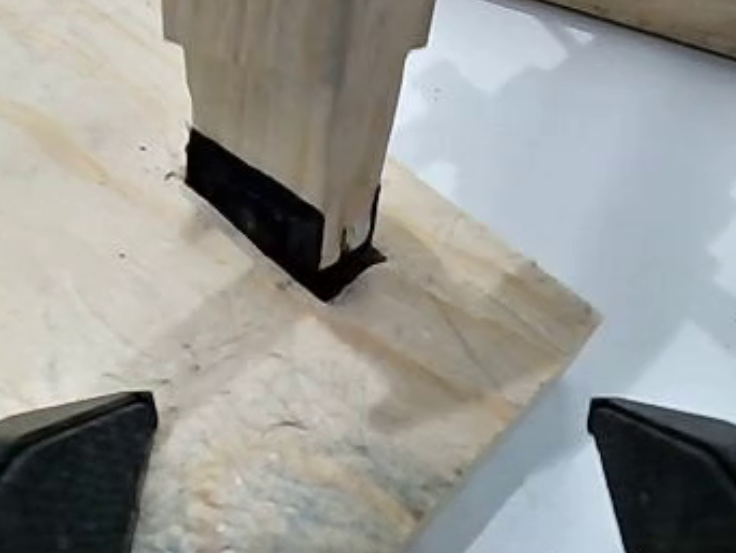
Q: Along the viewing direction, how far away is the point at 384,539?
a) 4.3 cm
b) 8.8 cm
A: b)
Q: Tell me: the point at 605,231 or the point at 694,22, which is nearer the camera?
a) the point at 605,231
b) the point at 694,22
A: a)
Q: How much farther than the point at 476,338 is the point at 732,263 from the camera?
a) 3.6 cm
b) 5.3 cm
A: b)
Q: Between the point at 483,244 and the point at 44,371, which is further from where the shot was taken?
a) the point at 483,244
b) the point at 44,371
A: a)
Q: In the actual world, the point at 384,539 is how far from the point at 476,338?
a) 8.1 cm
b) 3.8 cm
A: b)
